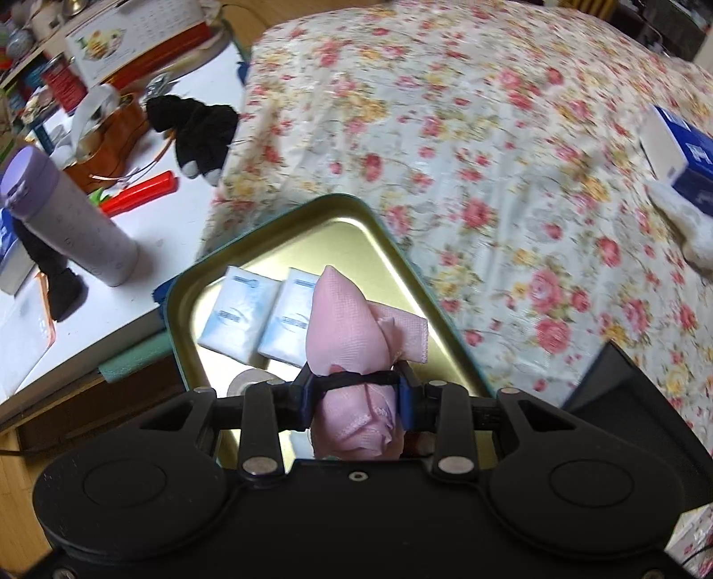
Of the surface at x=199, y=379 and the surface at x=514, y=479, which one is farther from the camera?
surface at x=199, y=379
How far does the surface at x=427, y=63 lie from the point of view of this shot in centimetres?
28.9
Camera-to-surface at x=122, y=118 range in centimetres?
33.2
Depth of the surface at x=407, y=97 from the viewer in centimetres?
27.1
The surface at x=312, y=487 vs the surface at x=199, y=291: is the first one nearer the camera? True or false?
true
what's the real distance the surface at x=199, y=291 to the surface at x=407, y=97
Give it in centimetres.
26.3
